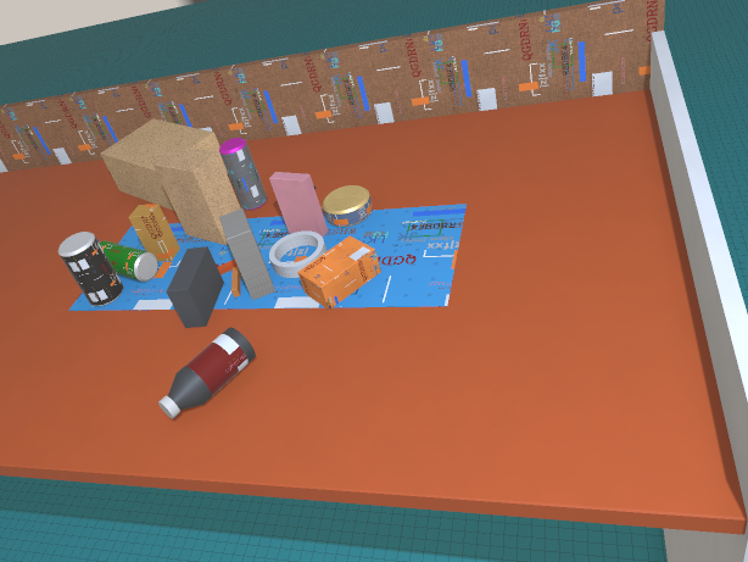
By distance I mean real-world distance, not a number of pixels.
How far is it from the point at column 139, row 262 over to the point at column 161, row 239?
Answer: 2.4 in
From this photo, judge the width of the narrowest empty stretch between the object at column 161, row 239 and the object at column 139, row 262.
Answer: 0.4 in
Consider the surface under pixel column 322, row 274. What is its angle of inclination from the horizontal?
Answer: 0 deg
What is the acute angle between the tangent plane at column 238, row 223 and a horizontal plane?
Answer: 0 deg
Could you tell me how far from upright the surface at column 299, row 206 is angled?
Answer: 0 deg
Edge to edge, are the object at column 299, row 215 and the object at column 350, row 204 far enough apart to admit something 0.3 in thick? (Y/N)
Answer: Y
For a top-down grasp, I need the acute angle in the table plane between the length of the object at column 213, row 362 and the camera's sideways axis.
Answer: 50 deg
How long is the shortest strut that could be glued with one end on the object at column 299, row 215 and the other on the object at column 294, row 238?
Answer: 0.5 in
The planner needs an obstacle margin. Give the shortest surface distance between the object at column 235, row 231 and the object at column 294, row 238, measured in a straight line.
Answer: 0.4 in
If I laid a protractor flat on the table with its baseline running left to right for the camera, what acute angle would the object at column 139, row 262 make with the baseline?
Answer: 32 deg
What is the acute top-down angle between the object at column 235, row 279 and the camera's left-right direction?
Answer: 82 deg
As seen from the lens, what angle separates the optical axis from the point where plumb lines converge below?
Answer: 51 deg
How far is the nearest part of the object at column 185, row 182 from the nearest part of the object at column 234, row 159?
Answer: 1.5 in
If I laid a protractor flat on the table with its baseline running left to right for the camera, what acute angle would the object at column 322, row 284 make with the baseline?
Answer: 41 deg
